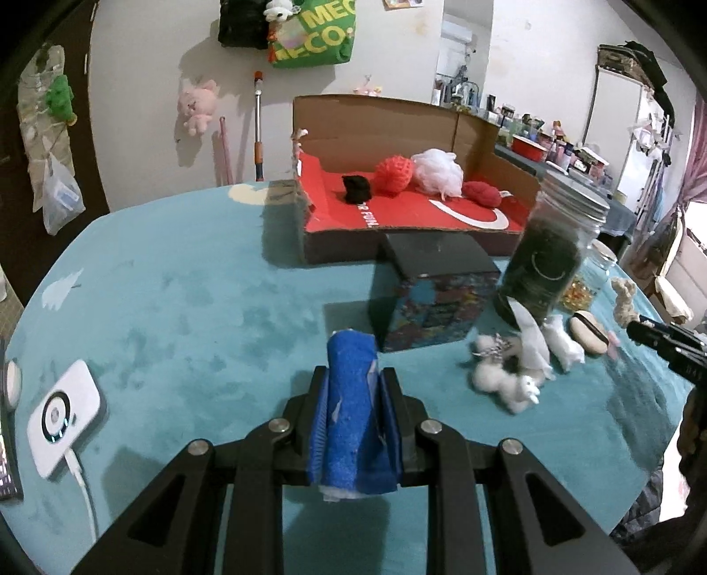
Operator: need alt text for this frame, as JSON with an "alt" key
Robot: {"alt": "Wrist camera view of a black gripper holding a blue roll above a teal table with an open cardboard box, jars and small soft items"}
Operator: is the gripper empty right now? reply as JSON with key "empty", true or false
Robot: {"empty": false}
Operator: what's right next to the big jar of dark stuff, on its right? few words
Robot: a smaller glass jar
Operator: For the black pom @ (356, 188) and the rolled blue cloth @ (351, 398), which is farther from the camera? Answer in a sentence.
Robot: Ranking the black pom @ (356, 188) and the rolled blue cloth @ (351, 398) by depth, the farther comes out as the black pom.
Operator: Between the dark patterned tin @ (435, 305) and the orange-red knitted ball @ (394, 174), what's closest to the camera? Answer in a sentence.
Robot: Measured from the camera, the closer of the dark patterned tin @ (435, 305) and the orange-red knitted ball @ (394, 174) is the dark patterned tin.
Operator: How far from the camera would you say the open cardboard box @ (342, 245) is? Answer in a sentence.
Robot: The distance between the lens and the open cardboard box @ (342, 245) is 221 mm.
